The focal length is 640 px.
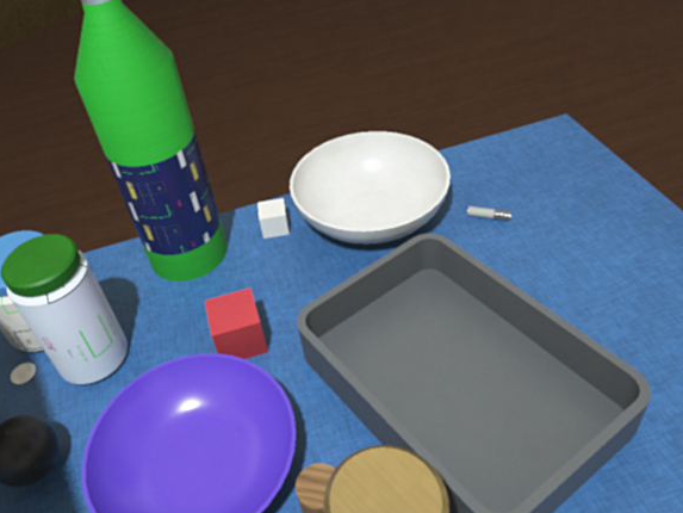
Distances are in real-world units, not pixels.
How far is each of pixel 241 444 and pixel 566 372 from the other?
282 millimetres

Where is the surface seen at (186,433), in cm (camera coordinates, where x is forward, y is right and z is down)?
(54.9, -13.3, 15.1)

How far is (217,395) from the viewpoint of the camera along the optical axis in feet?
1.850

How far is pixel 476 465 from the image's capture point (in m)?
0.511

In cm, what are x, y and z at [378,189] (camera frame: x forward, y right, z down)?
(75.8, 4.3, -8.0)

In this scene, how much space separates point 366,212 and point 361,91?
5.455 ft

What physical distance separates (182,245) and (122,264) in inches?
4.24

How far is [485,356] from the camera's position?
1.910 feet

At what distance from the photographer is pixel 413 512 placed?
0.381 metres

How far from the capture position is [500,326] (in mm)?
604

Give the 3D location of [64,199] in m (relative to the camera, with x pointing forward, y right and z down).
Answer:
(2.007, -0.886, -0.182)

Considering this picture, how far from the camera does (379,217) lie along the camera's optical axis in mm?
723

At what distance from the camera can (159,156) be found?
22.61 inches

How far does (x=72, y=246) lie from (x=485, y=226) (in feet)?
1.381

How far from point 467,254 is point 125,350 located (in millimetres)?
339

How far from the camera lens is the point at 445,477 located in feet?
1.515

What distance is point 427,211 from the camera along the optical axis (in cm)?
65.1
